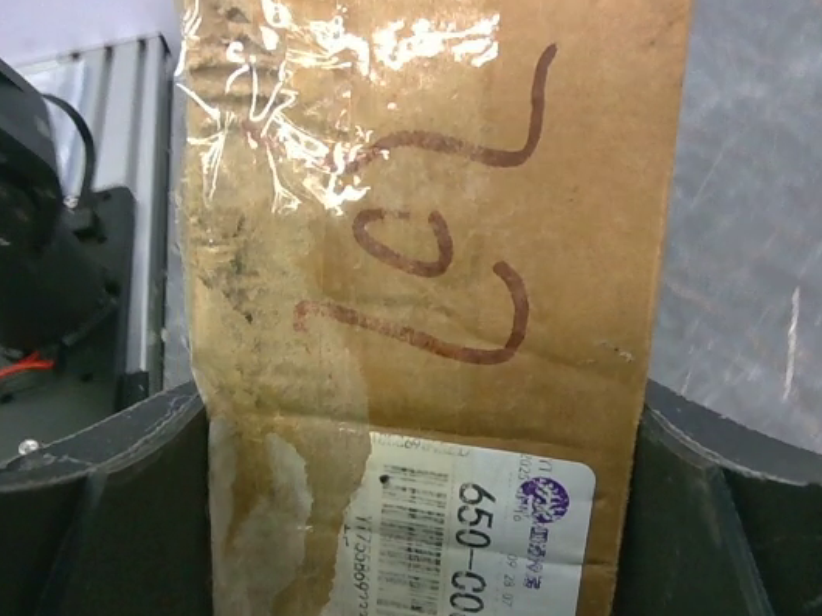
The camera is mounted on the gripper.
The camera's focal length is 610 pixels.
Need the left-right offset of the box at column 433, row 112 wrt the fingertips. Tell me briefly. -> Around 0.1 inches right.
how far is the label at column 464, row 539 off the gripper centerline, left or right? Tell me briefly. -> 0.3 inches right, more or less.
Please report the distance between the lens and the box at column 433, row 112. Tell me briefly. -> 3.2 inches.
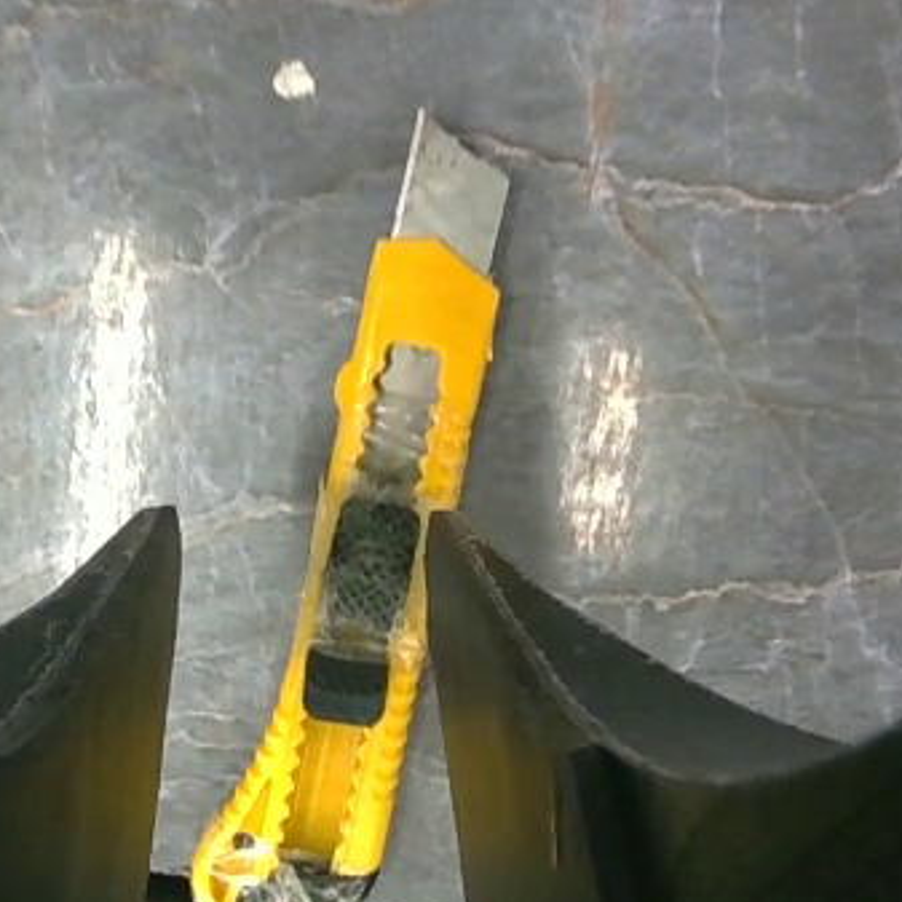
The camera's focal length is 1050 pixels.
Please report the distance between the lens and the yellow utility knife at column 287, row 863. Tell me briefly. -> 7.1 inches.
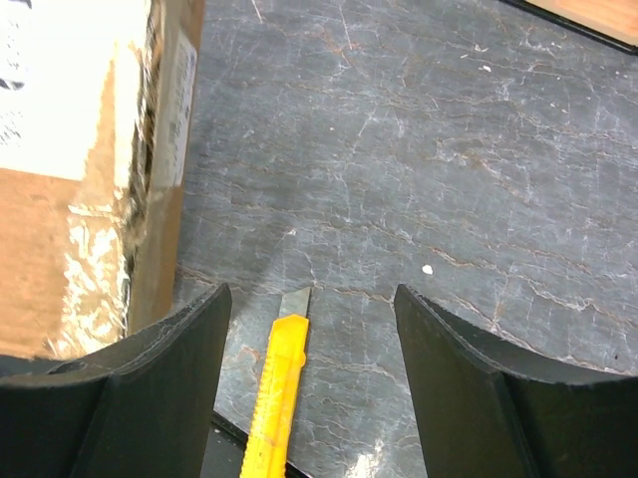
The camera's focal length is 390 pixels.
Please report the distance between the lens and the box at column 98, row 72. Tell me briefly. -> 6.0 inches.
